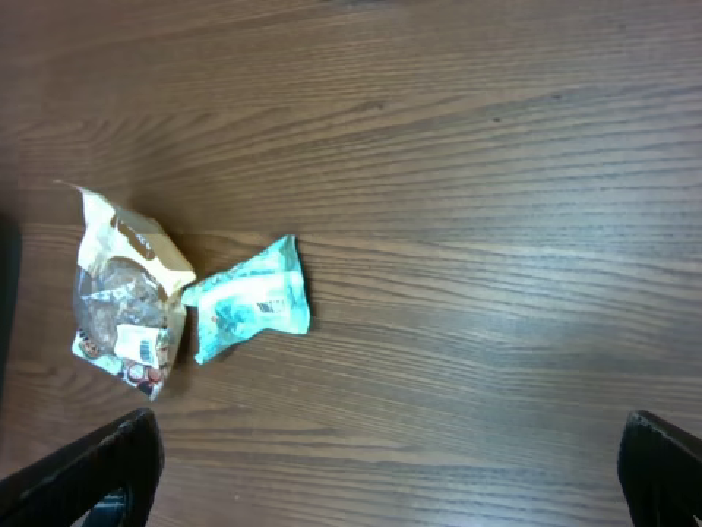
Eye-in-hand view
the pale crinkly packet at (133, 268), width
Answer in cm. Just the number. 10.3
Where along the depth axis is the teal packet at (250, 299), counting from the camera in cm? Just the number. 40.0
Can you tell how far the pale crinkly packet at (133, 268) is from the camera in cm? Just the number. 43.7
